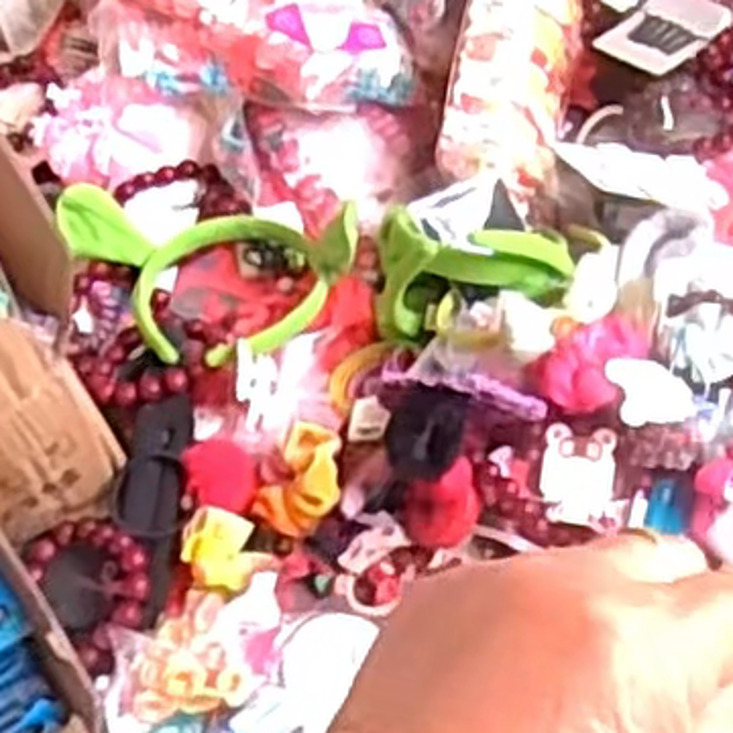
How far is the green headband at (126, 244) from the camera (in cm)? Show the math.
Edges: (57, 227), (356, 253)
Physical size ≈ 19.2 cm
Size in the image = √((356 - 57)² + (253 - 227)²) = 300 px
Focal length ≈ 1330 px
Distance from the camera = focal length × physical size / size in the image = 1330 × 19.2 / 300 = 85.1 cm
